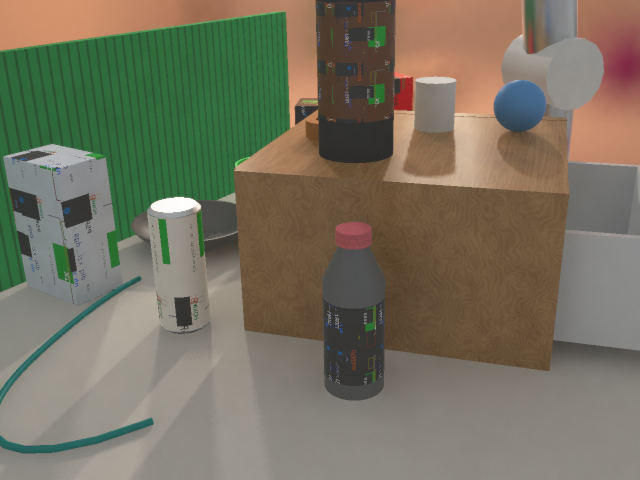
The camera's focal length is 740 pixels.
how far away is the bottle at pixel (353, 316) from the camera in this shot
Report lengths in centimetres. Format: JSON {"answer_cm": 61.5}
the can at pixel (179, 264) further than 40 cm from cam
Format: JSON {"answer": true}
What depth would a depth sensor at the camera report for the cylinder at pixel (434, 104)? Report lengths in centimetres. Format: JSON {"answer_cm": 81.7}
